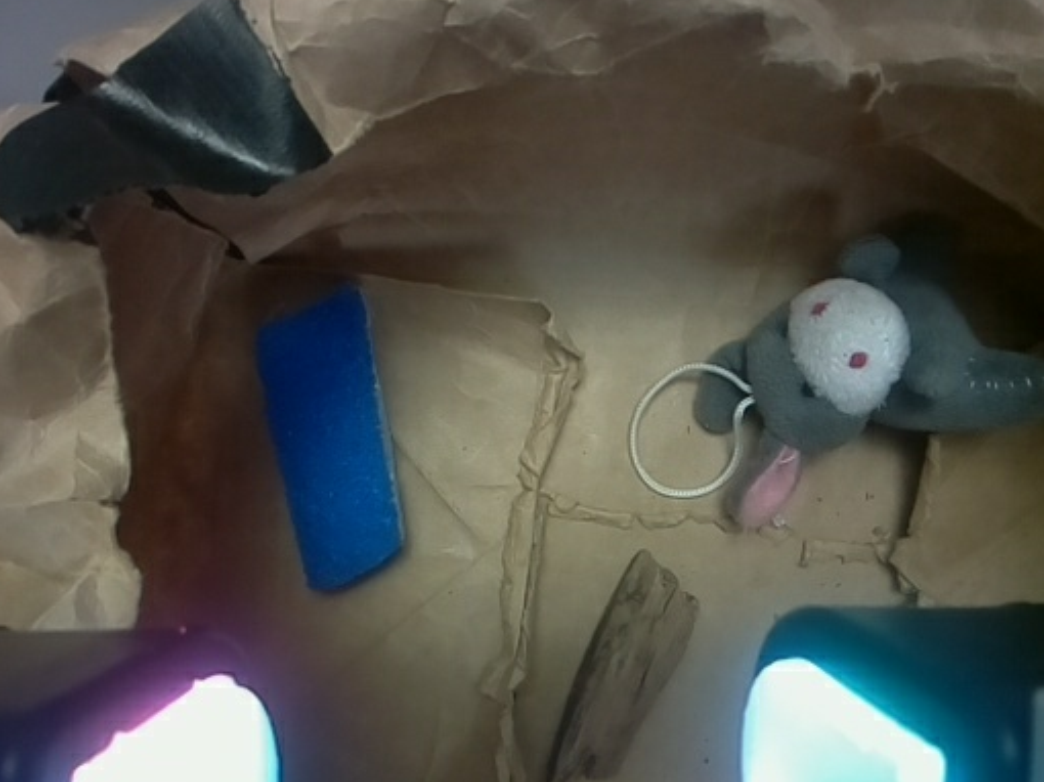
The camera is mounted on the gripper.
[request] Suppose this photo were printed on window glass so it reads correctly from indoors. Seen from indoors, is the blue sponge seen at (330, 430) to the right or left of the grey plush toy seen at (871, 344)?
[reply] Left.
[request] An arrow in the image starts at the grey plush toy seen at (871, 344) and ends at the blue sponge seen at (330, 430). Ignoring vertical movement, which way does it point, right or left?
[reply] Left.
